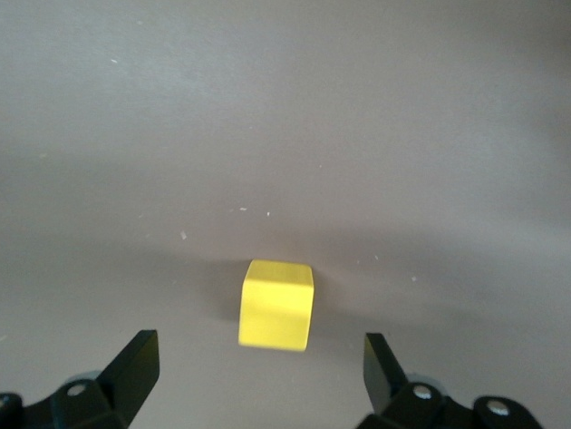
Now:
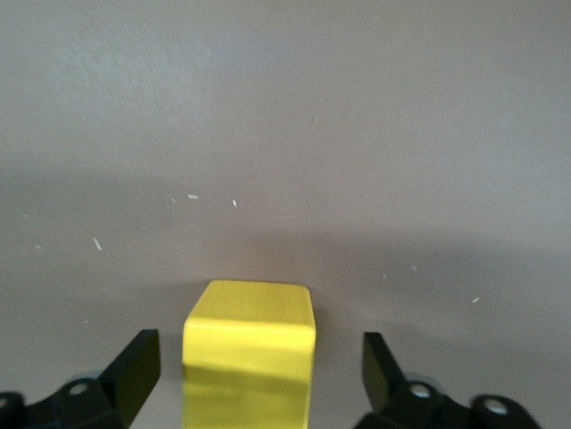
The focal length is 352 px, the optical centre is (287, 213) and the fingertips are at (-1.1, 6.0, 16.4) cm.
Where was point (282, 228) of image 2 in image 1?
[297, 229]
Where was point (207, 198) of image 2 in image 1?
[251, 210]
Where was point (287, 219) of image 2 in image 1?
[300, 224]
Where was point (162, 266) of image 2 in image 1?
[222, 250]
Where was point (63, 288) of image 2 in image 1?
[161, 262]
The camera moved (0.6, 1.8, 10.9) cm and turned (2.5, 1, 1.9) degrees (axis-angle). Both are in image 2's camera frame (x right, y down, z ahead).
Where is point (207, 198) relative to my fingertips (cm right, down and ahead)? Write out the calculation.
In image 1: (251, 210)
Lens distortion: small
Corrected for the turn = (251, 210) rotated by (-2.5, -1, -1.9) degrees = (245, 227)
Parallax in x = 245 − 207 = 38 px
Pixels from centre = 245 − 287 = -42 px
Depth = (focal length × move right − pixels from centre × move ahead) / parallax = (352 × 0.6 − (-42) × 10.9) / 38 = (211.2 − (-457.8)) / 38 = 669 / 38 = 17.6 cm
Right of the camera = (x − centre x) × depth / focal length = (207 − 287) × 17.6 / 352 = -4.0 cm
Down from the camera = (y − centre y) × depth / focal length = (198 − 213) × 17.6 / 352 = -0.8 cm
From the fingertips = (right, down, depth) − fingertips = (-4.0, -0.8, 17.6) − (-1.1, 6.0, 16.4) = (-2.9, -6.8, 1.2) cm
If I closed now, would that point be between the fingertips? no
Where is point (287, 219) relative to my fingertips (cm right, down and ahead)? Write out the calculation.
In image 1: (300, 224)
Lens distortion: small
Corrected for the turn = (300, 224) rotated by (-2.5, -1, -1.9) degrees = (294, 239)
Parallax in y = 239 − 219 = 20 px
Pixels from centre = 239 − 213 = 26 px
Depth = (focal length × move down − pixels from centre × move ahead) / parallax = (352 × 1.8 − 26 × 10.9) / 20 = (633.6 − 283.4) / 20 = 350.2 / 20 = 17.5 cm
Right of the camera = (x − centre x) × depth / focal length = (287 − 287) × 17.5 / 352 = 0.0 cm
Down from the camera = (y − centre y) × depth / focal length = (219 − 213) × 17.5 / 352 = 0.3 cm
From the fingertips = (right, down, depth) − fingertips = (0.0, 0.3, 17.5) − (-1.1, 6.0, 16.4) = (1.1, -5.7, 1.1) cm
If I closed now, would that point be between the fingertips? no
